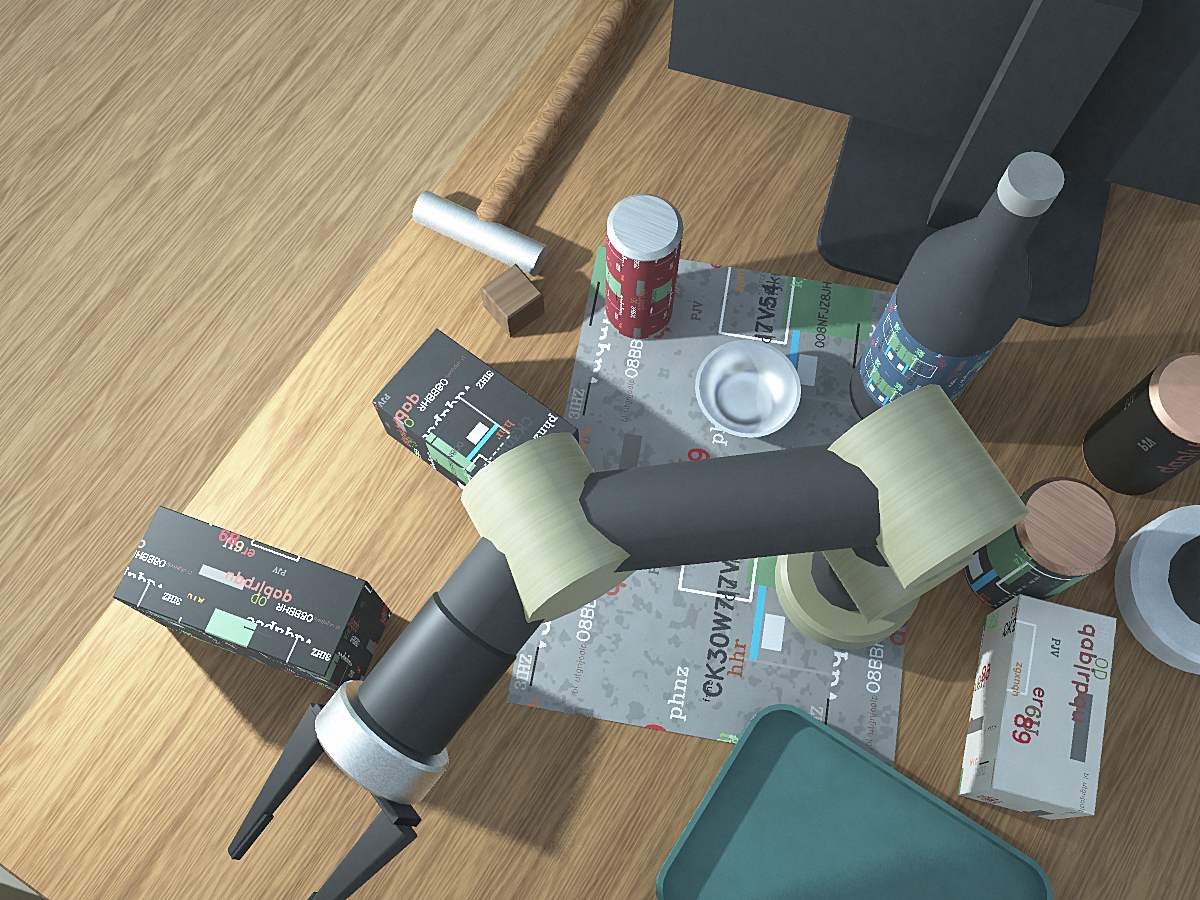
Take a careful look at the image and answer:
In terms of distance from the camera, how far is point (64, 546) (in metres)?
1.510

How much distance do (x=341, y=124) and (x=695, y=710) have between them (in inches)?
47.60

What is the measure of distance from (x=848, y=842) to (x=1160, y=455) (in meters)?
0.340

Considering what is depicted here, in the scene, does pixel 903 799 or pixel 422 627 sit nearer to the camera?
pixel 422 627

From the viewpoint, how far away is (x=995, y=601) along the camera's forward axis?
0.833 meters

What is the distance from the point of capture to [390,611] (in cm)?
84.3

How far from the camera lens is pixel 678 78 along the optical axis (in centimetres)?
100.6

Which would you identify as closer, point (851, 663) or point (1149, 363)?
point (851, 663)

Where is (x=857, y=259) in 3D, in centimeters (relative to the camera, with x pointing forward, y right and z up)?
(93.6, 20.6, 15.3)

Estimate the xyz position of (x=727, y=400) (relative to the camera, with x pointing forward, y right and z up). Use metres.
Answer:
(0.899, 0.098, 0.038)

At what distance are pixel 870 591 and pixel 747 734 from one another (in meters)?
0.161

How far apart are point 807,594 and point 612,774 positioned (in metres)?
0.184

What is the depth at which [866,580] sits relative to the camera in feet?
2.314

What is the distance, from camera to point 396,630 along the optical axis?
84.4cm

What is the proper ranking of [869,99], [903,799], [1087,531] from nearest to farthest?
[1087,531] → [903,799] → [869,99]

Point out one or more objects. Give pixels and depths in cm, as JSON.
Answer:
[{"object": "box", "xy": [460, 410], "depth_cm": 82.8}]

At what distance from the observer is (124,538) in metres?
1.514

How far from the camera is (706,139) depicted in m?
0.985
